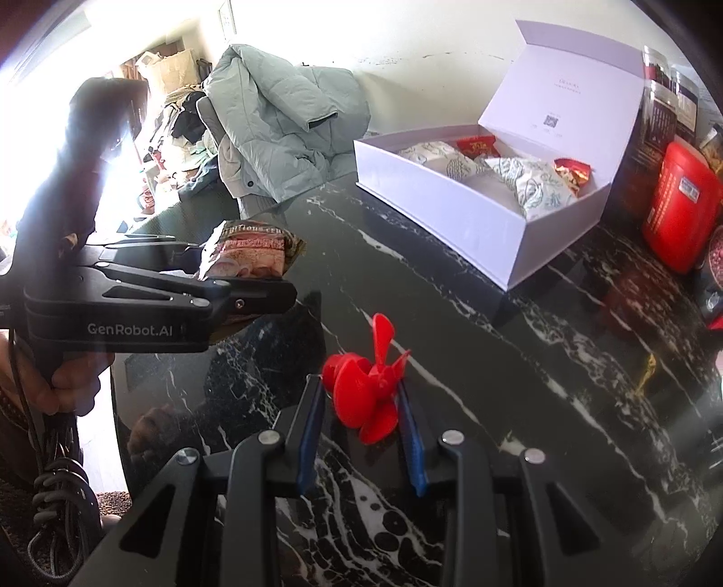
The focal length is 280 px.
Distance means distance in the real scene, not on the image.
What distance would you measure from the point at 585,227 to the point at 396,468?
0.298 meters

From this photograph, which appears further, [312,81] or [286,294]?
[312,81]

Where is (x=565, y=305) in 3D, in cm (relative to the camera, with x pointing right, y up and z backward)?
(15.7, 0.6, -17.0)

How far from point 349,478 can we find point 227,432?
7.7 cm

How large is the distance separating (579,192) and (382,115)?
731mm

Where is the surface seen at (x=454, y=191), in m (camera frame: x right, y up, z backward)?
(0.071, 0.091, -0.184)

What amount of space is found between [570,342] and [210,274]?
0.227 metres

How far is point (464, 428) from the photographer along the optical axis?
0.130m

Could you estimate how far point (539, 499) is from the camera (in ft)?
0.147

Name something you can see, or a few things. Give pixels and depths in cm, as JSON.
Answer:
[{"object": "red propeller", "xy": [368, 389], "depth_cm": 9.7}]

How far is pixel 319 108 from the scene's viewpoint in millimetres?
614

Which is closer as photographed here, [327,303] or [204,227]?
[327,303]

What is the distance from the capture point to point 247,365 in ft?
0.556

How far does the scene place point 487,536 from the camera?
0.126ft

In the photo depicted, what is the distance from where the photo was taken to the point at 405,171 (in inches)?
8.80

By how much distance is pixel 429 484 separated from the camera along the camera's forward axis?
0.060 m

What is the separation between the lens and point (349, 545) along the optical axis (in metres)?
0.097

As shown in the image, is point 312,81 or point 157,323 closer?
point 157,323
